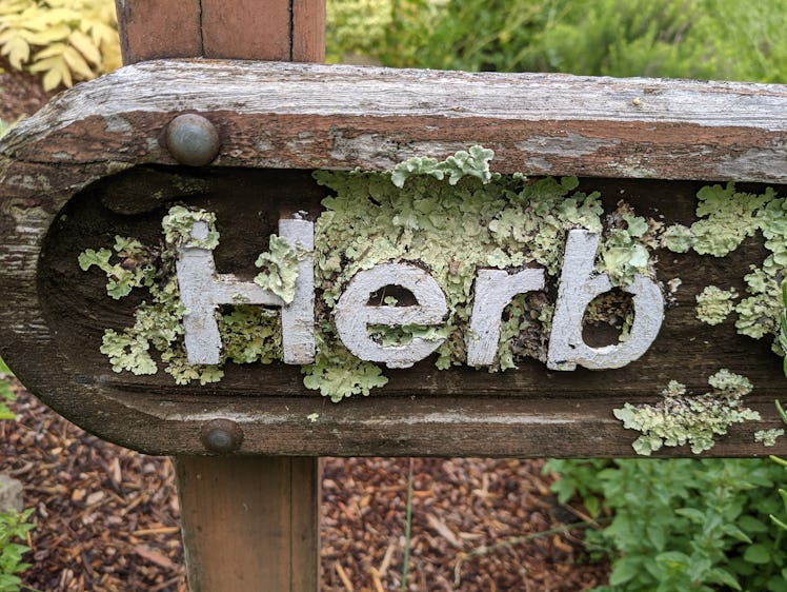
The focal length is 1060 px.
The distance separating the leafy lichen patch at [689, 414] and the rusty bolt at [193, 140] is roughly 11.7 inches.
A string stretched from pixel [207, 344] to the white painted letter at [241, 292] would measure 1.4 inches.
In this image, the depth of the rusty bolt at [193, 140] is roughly 18.8 inches.
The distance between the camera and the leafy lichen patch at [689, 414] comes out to 22.4 inches.
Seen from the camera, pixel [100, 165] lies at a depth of 19.0 inches.
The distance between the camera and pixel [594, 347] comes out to 21.9 inches.
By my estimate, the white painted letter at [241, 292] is 20.3 inches from the camera.
